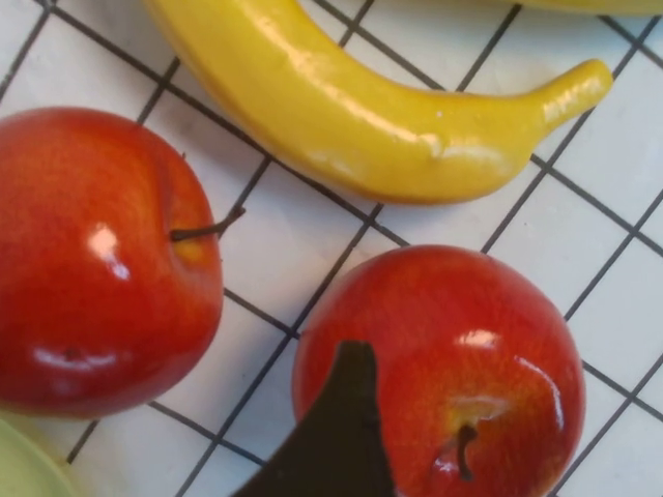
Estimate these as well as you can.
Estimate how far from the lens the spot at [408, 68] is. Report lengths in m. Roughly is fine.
0.20 m.
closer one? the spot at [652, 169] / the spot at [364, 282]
The spot at [364, 282].
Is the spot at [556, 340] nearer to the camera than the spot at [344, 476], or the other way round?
The spot at [344, 476].
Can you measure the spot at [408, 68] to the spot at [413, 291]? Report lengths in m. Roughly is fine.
0.08 m.
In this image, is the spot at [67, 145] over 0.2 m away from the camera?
No.
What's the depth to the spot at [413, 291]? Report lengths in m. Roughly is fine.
0.16 m.
